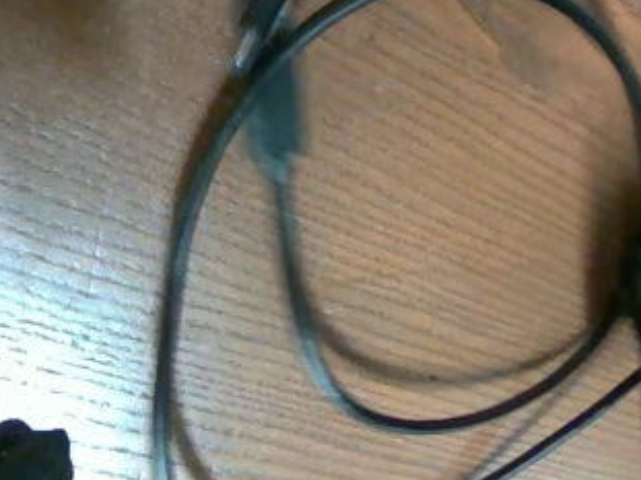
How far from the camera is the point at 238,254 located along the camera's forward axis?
0.177 meters

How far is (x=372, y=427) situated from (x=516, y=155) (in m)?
0.097

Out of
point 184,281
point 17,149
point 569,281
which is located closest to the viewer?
point 17,149

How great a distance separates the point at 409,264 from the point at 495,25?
7.2cm

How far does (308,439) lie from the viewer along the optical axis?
0.207 meters

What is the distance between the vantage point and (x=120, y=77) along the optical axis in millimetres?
152

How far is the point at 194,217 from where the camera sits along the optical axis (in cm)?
17.0

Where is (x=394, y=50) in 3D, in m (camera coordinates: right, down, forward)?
(0.019, -0.049, 0.171)

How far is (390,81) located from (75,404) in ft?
0.382

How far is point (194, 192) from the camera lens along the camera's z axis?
167 mm

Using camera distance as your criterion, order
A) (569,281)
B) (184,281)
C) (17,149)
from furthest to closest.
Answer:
(569,281) > (184,281) > (17,149)

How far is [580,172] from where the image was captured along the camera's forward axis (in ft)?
0.674

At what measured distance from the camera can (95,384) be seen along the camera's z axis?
0.582ft

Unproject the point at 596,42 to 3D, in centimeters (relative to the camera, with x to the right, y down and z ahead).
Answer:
(8.2, -5.8, 19.0)

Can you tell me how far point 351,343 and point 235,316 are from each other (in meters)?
0.037

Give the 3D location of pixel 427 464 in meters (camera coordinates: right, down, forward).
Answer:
(0.037, 0.077, 0.229)

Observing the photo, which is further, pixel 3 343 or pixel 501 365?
pixel 501 365

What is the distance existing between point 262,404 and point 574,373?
0.116 metres

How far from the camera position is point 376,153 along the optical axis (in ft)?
0.589

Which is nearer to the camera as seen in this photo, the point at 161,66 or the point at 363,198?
the point at 161,66

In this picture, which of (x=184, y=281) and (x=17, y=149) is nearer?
(x=17, y=149)

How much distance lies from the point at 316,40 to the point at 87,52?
0.171ft

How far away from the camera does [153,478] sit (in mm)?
194
